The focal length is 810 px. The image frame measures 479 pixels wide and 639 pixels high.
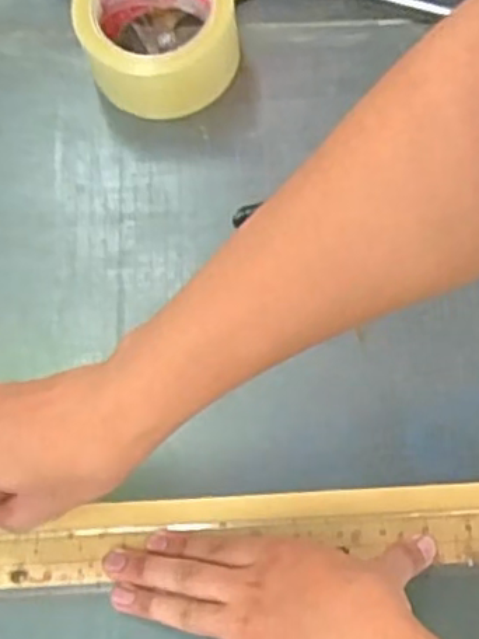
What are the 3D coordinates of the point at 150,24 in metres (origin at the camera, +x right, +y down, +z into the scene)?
(-0.062, -0.209, 0.624)

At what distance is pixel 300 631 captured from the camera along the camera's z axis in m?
0.350

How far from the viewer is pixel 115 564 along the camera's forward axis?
1.469ft

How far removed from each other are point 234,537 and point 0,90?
356 millimetres

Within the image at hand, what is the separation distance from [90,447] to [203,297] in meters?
0.091

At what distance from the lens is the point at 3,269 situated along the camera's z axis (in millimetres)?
547

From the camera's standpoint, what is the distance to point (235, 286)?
332 millimetres

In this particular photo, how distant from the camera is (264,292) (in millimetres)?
324

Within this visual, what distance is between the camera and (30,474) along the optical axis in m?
0.383

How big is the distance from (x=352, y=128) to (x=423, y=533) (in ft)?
0.863

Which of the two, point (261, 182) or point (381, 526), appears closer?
point (381, 526)

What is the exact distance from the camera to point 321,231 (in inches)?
11.86

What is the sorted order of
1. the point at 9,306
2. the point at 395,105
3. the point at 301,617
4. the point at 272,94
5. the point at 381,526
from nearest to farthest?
the point at 395,105 → the point at 301,617 → the point at 381,526 → the point at 9,306 → the point at 272,94

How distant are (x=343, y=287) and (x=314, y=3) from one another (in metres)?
0.388

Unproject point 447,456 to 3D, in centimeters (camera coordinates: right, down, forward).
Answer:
(12.7, 8.3, 48.4)

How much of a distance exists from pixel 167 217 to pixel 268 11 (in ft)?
0.604

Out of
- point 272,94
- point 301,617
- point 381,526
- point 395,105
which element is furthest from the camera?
point 272,94

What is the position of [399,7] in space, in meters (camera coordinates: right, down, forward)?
(0.118, -0.224, 0.619)

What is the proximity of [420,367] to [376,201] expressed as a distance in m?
0.239

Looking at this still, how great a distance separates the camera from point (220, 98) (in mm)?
586

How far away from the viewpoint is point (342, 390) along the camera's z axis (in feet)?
1.643

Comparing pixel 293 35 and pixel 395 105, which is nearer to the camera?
pixel 395 105

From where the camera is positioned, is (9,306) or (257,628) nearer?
(257,628)
